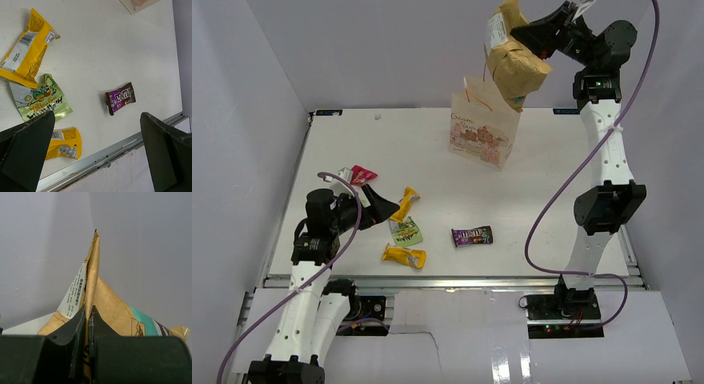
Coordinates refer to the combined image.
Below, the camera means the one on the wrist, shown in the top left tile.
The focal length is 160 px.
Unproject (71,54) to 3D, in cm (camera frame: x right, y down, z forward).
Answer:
(-5.4, -9.0, 34.3)

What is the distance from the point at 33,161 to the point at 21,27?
254mm

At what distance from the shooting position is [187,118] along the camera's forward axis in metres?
0.78

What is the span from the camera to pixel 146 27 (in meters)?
0.56

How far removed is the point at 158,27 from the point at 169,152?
0.65 meters

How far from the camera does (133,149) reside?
0.47m

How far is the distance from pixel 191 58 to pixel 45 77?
0.73m

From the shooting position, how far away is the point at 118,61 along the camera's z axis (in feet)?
1.47

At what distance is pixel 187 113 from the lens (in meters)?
0.79

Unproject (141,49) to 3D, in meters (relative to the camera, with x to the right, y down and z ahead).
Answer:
(0.153, -0.158, 0.527)

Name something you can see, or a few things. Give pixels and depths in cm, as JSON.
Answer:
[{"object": "yellow wrapped bar", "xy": [27, 48], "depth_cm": 26.0}, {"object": "white table", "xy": [97, 48], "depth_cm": 39.5}]

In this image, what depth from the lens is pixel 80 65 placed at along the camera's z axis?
0.36 m

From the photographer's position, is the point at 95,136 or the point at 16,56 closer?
the point at 16,56

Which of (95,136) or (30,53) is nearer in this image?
(30,53)

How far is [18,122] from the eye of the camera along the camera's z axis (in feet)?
0.88

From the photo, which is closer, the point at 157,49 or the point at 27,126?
the point at 27,126

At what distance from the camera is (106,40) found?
0.42 m

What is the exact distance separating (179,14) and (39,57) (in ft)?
2.56
